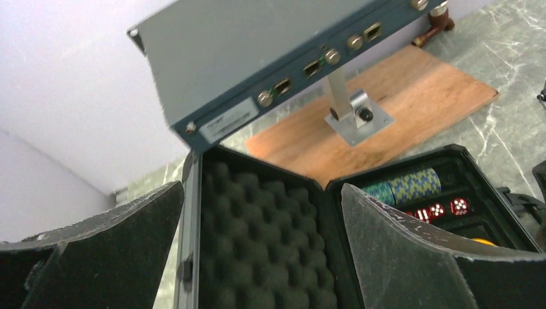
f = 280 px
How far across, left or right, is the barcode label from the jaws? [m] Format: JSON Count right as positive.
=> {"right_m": -0.028}
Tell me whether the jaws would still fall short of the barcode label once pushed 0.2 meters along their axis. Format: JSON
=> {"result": false}
